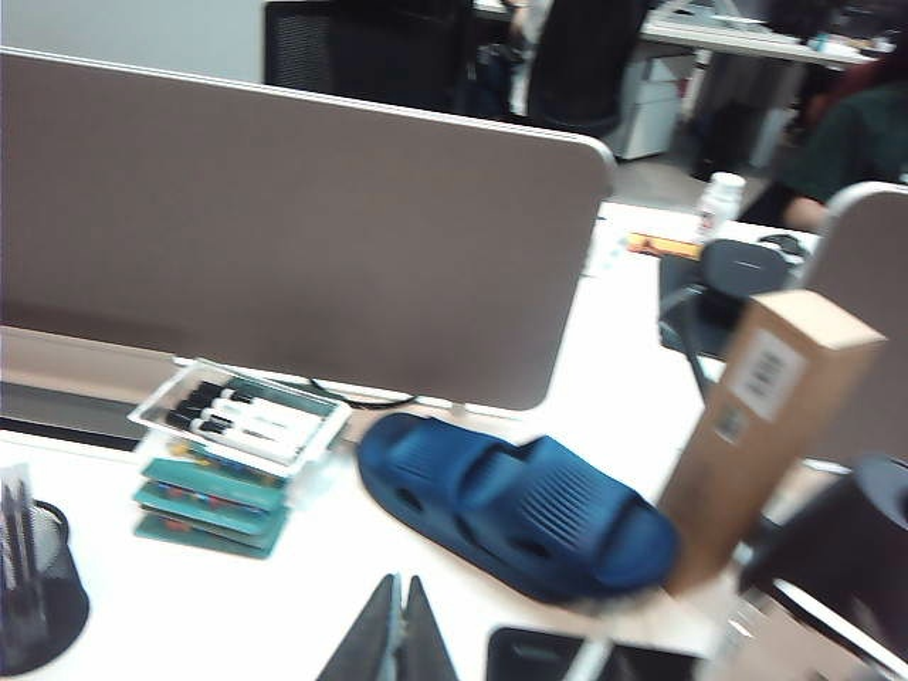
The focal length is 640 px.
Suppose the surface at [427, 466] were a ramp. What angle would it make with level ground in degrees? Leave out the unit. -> 27
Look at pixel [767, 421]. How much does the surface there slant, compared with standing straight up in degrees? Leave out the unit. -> 1
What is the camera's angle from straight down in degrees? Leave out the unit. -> 55
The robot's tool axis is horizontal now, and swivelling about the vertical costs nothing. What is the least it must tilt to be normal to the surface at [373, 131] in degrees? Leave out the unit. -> 2
